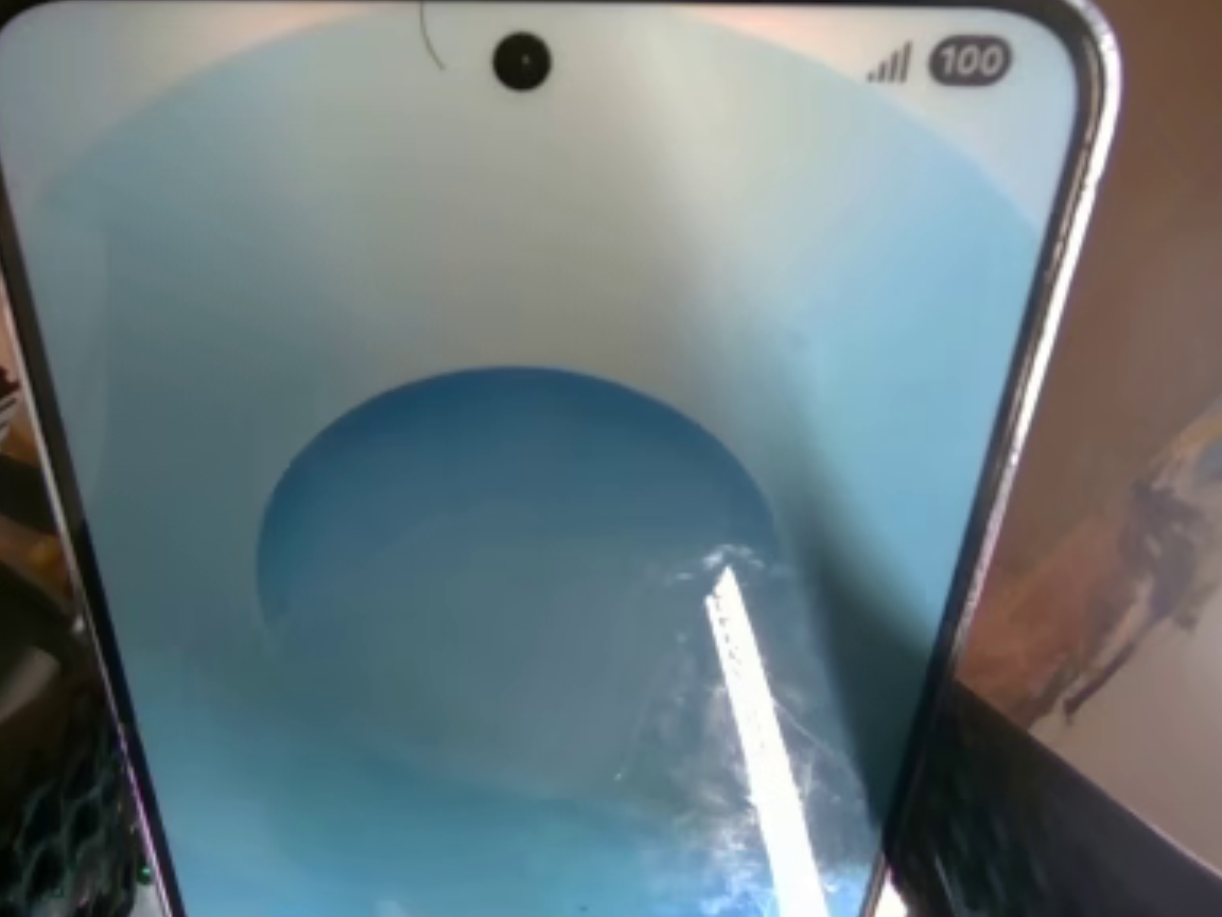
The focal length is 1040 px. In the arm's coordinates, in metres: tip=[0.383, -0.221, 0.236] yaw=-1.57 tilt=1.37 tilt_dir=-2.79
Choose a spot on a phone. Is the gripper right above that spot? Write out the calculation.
Phone: pixel (536, 259)
Spot straight below the gripper: (509, 721)
Offset right in the picture ≈ 0.036 m
Offset up in the picture ≈ 0.024 m
Picture right, in the arm's axes = (cos(yaw), sin(yaw)) = (cos(-1.57), sin(-1.57)) = (0.001, -1.000)
Picture up, in the arm's axes = (-sin(yaw), cos(yaw)) = (1.000, 0.001)
Move = offset right × picture right + offset up × picture up = 0.036 × (0.001, -1.000) + 0.024 × (1.000, 0.001) = (0.024, -0.036) m
Target = tip + move = (0.383, -0.221) + (0.024, -0.036) = (0.407, -0.257) m
Length of the move = √(0.024² + (-0.036)²) = 0.043 m
Lined up (within 0.02 m)? 0.043 ≥ 0.02, so no
